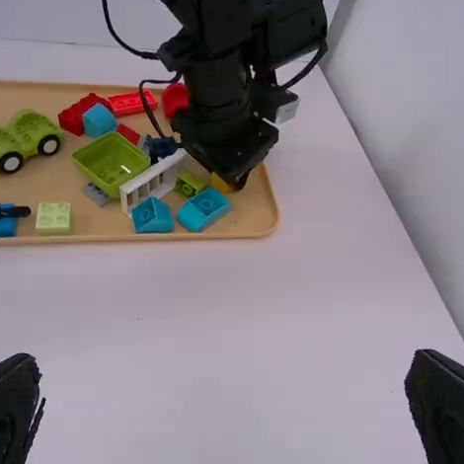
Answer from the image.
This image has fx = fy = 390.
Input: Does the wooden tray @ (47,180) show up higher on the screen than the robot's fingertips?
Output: Yes.
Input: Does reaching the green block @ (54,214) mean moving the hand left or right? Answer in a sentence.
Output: The green block @ (54,214) is positioned to the gripper's left.
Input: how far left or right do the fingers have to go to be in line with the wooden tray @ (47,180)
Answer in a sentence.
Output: To line the gripper up with the wooden tray, it needs to move 0.206 meters left.
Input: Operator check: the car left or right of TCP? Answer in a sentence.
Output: In the photo, the car is found to the left of the gripper.
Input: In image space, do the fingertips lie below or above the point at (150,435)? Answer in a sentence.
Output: In the photo, the fingertips are above the point at (150,435).
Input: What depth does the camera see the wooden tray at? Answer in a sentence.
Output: The depth of the wooden tray is 0.446 meters.
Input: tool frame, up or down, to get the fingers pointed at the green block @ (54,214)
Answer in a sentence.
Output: In gripper coordinates, pointing straight at the green block @ (54,214) requires the gripper to move down.
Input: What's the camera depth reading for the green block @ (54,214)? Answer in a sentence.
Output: Measured from the camera, the green block @ (54,214) is 0.397 meters away.
